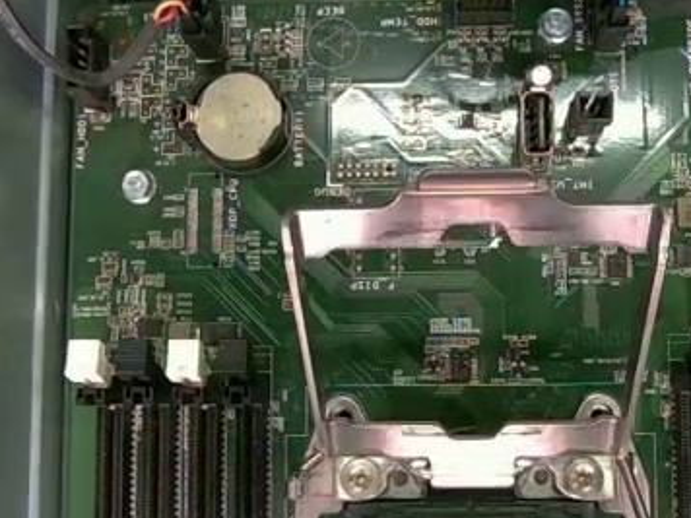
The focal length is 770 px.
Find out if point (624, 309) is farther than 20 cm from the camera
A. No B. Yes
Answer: A
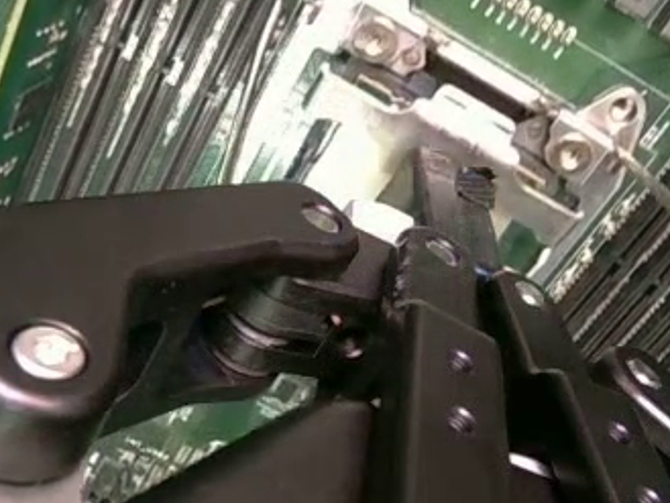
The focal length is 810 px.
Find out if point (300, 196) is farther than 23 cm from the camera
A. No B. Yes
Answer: A
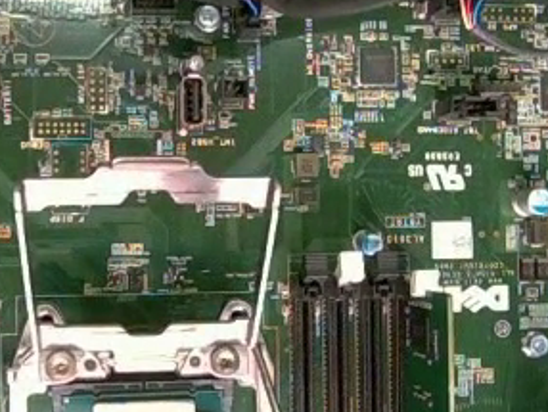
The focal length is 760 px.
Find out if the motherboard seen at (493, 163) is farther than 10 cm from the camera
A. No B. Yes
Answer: B
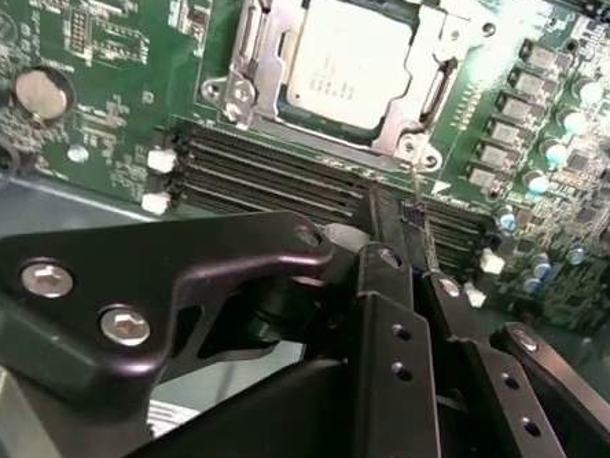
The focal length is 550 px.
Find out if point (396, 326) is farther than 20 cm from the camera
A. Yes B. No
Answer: B
